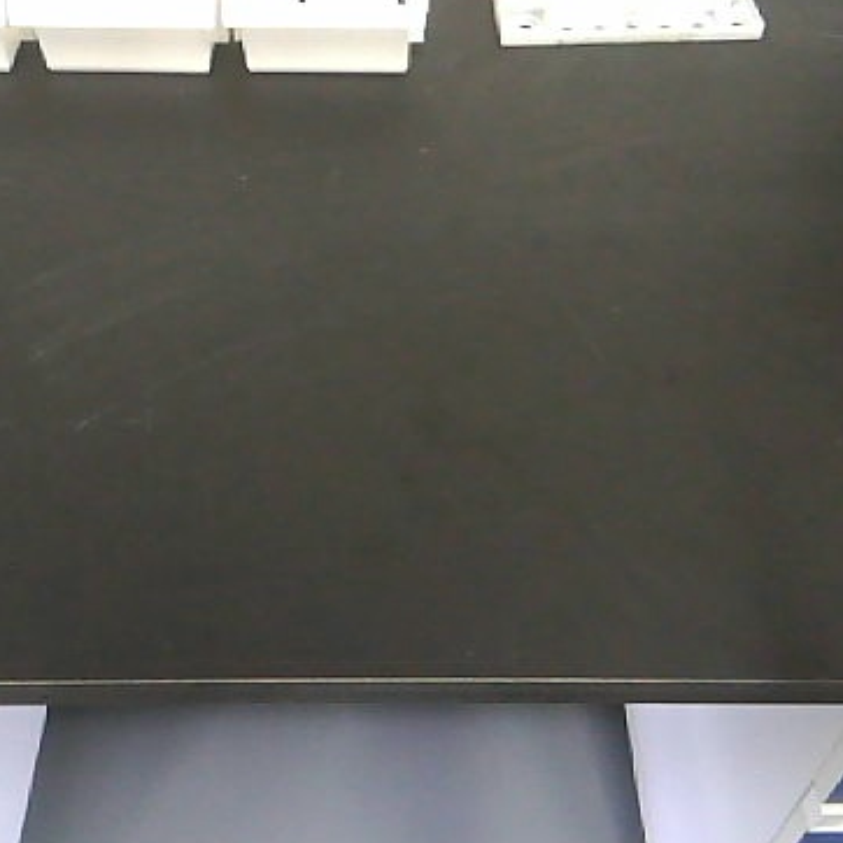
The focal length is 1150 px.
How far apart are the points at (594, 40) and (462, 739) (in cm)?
81.6
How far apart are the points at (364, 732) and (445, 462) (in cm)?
79.6
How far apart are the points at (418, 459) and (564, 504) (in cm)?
8.9
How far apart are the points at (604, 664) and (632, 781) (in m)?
0.82
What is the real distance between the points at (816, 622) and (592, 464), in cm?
14.6
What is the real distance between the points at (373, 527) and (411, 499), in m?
0.03
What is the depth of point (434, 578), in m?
0.62
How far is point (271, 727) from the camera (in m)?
1.39
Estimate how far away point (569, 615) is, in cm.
59.9
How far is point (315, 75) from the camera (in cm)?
91.9
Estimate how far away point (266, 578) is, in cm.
61.2
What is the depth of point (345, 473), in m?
0.66
